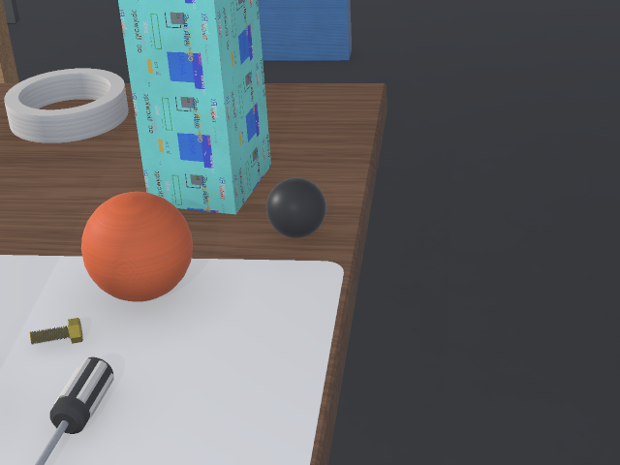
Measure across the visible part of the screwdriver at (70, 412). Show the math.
Physical span ≈ 1.8 cm
Opposite edges: (55, 403), (85, 422)
Apparent span = √((85 − 55)² + (422 − 403)²) = 36 px
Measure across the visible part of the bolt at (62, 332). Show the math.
Physical span ≈ 3.0 cm
Opposite edges: (30, 338), (81, 329)
Apparent span = √((81 − 30)² + (338 − 329)²) = 52 px
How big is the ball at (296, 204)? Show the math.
Physical span ≈ 3.9 cm
Opposite edges: (296, 178), (296, 237)
Apparent span = 237 − 178 = 59 px
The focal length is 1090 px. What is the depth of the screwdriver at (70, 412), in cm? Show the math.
Distance = focal length × physical span ÷ apparent span = 1090 × 1.8 ÷ 36 = 54.5 cm
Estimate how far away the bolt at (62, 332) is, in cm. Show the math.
Distance = focal length × physical span ÷ apparent span = 1090 × 3.0 ÷ 52 = 62.9 cm
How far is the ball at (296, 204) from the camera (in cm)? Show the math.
Distance = focal length × physical span ÷ apparent span = 1090 × 3.9 ÷ 59 = 72.1 cm
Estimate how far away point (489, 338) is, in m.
1.676
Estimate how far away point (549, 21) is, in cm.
285.1
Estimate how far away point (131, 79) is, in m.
0.727
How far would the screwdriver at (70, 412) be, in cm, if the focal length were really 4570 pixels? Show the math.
Distance = focal length × physical span ÷ apparent span = 4570 × 1.8 ÷ 36 = 228.5 cm
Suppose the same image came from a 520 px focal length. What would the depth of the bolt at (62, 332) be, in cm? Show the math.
Distance = focal length × physical span ÷ apparent span = 520 × 3.0 ÷ 52 = 30.0 cm
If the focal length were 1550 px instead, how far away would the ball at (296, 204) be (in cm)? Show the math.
Distance = focal length × physical span ÷ apparent span = 1550 × 3.9 ÷ 59 = 102.5 cm
